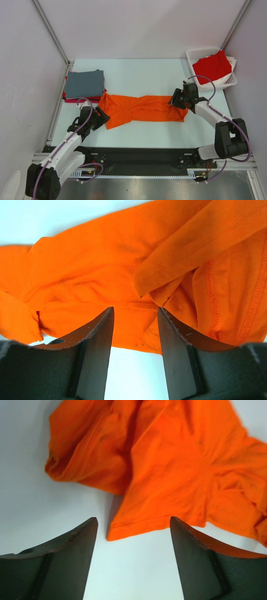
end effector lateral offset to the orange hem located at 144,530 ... right by 14 mm
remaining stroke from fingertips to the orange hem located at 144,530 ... 25 mm
